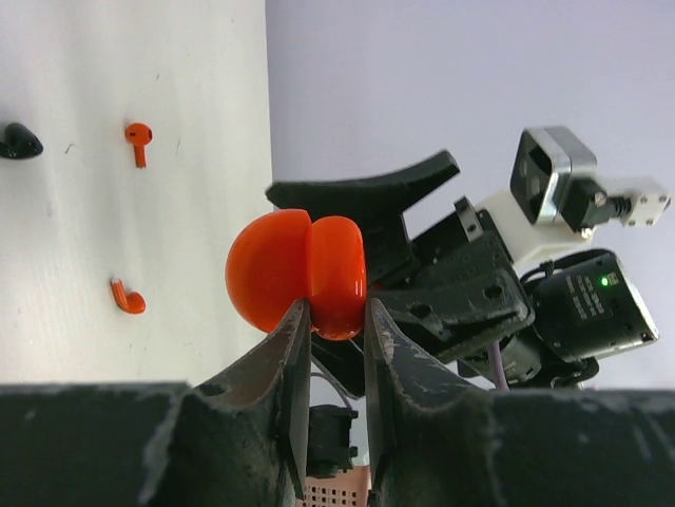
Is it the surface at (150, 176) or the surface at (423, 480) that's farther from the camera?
the surface at (150, 176)
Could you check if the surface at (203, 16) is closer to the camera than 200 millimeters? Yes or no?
no
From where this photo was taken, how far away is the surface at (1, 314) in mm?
about 182 millimeters
